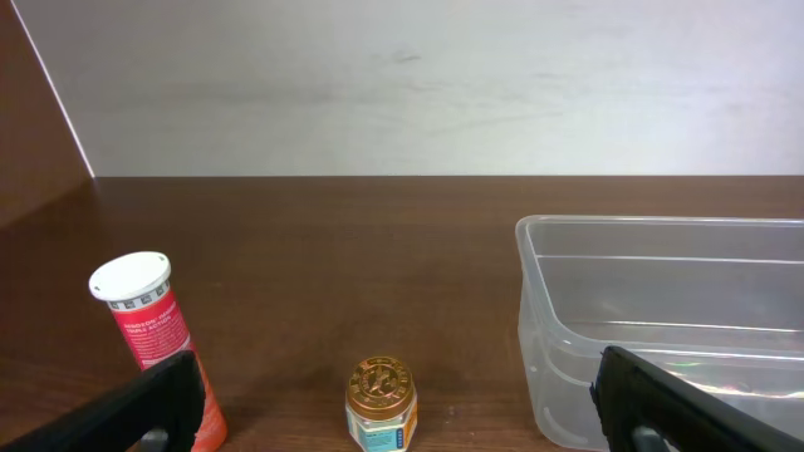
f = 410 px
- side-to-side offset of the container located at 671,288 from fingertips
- 209 mm to the right
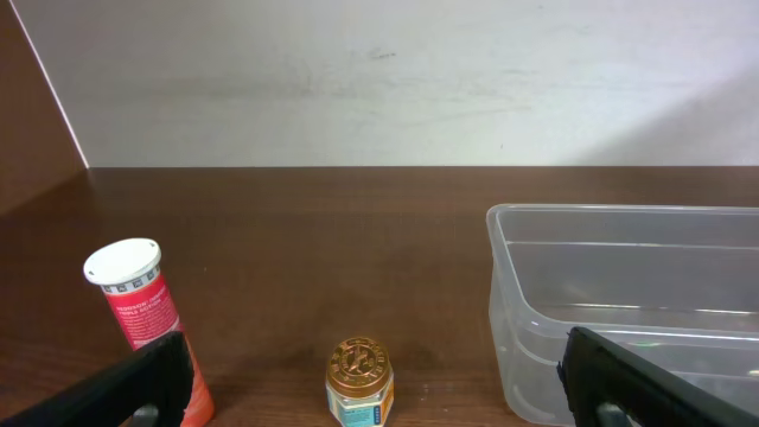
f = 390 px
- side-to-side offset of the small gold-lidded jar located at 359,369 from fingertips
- 13 mm to the left
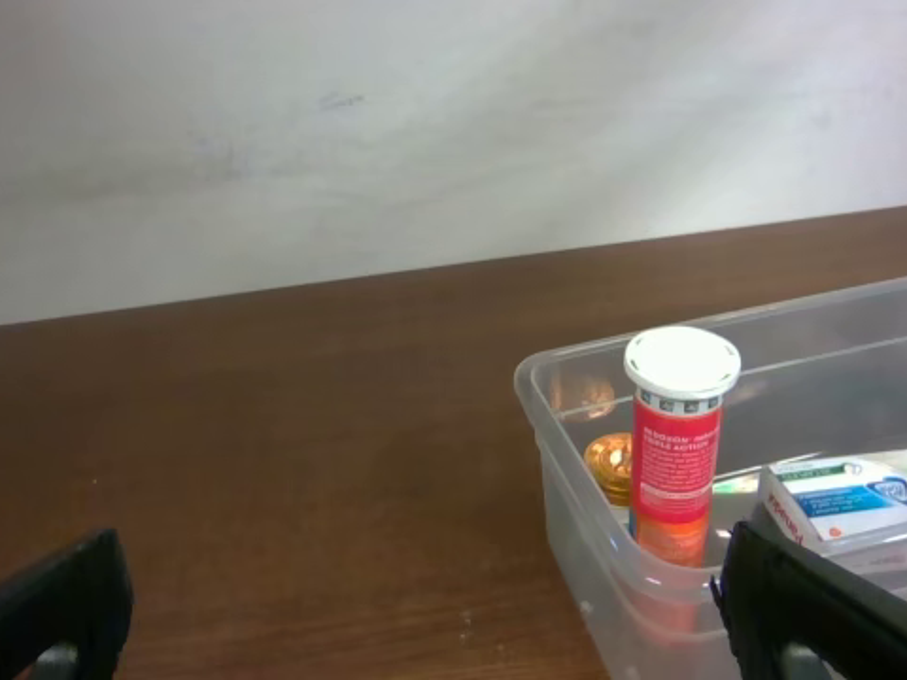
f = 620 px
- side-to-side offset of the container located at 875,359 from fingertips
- 236 mm to the right
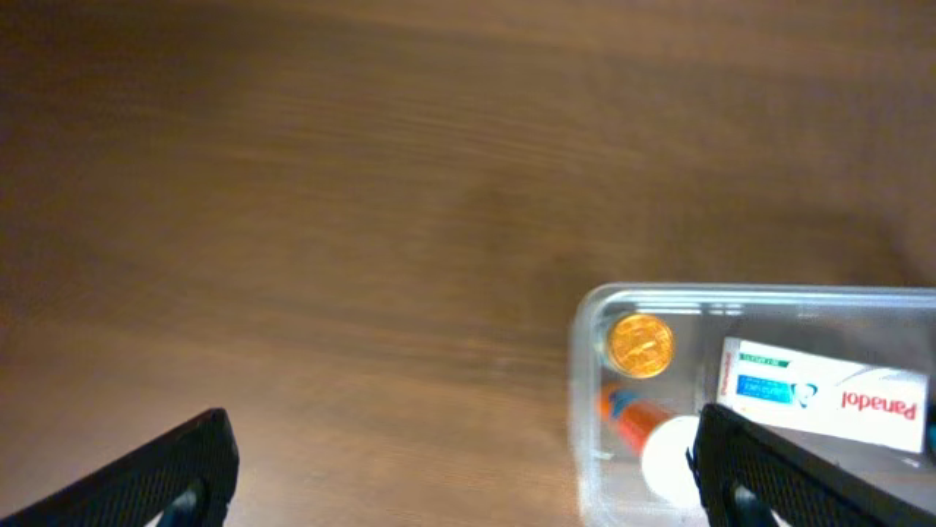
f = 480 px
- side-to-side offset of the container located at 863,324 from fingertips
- 293 mm to the right
